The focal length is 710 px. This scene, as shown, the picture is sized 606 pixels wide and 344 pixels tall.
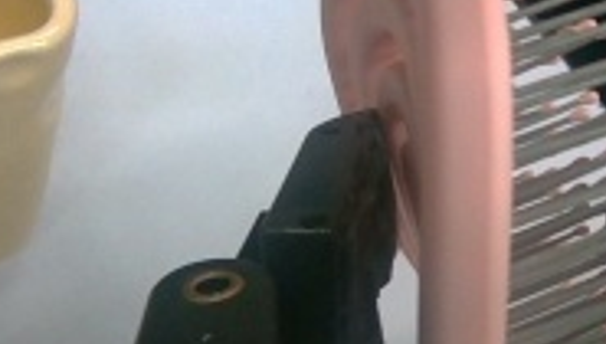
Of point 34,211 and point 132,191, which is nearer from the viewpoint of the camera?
point 34,211

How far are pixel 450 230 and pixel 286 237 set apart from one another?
0.020 metres

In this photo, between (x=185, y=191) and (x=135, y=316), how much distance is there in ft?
0.178

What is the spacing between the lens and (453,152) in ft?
0.211

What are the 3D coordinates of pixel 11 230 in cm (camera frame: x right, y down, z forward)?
(-8.6, 1.8, 23.5)

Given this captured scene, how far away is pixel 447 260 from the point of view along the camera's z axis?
0.217ft

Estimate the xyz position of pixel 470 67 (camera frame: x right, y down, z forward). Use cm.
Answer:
(1.5, -1.0, 6.3)

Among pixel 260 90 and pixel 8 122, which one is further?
pixel 260 90

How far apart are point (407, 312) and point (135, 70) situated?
0.505 feet

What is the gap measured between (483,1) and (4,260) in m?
0.227

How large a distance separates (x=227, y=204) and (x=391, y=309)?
0.260 feet

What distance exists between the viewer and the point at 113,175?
0.286 meters

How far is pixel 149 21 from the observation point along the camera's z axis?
334mm

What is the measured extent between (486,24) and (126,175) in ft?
0.787

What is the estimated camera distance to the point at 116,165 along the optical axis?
289 mm

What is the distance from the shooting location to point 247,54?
34.3 cm

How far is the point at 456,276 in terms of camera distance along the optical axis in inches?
2.60

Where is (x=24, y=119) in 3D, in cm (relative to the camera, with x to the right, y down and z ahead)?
(-6.6, -1.3, 18.7)

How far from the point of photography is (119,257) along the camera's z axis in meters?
0.270

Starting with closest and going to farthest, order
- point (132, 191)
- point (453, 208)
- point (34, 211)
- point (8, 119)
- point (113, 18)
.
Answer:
point (453, 208) < point (8, 119) < point (34, 211) < point (132, 191) < point (113, 18)

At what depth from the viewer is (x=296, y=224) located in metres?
0.079

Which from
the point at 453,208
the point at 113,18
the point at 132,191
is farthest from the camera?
the point at 113,18

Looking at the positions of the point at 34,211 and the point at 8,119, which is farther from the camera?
the point at 34,211
